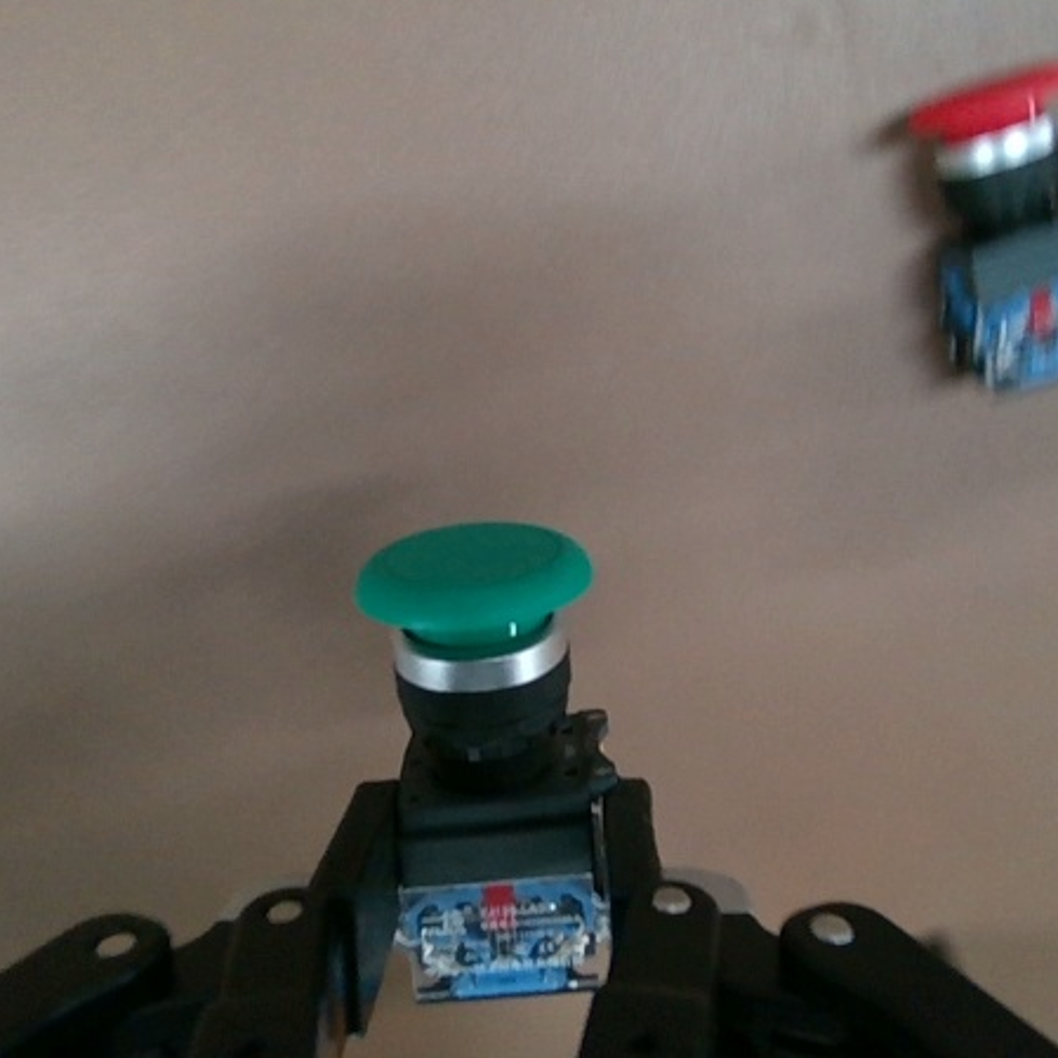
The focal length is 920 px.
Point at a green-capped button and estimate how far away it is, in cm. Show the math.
Position in the image: (463, 585)
Opposite edges: (356, 589), (587, 589)
Size in the image = 587 − 356 = 231 px
Physical size ≈ 3.7 cm
Distance = focal length × physical size / size in the image = 920 × 3.7 / 231 = 14.7 cm
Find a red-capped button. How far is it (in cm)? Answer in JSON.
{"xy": [1007, 102], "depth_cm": 21.9}
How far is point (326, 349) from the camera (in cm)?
27.6
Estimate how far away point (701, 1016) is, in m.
0.09
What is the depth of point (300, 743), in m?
0.33
